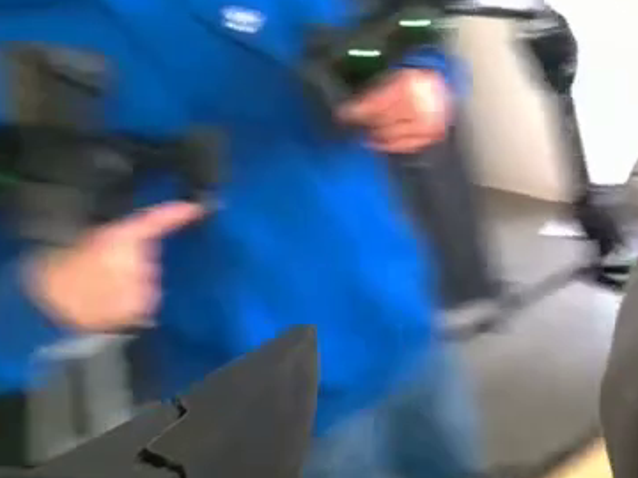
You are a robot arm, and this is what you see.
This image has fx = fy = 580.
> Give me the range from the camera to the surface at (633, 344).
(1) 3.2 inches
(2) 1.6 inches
(1) 3.2 inches
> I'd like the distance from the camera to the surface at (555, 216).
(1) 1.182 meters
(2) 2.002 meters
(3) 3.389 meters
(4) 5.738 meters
(3) 3.389 meters
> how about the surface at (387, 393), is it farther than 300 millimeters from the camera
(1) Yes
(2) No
(1) Yes
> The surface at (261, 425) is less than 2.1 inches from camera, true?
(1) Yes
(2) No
(2) No
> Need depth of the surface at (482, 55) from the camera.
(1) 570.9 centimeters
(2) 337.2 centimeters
(2) 337.2 centimeters
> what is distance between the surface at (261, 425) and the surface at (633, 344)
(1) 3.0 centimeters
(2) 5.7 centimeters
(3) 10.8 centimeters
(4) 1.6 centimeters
(2) 5.7 centimeters
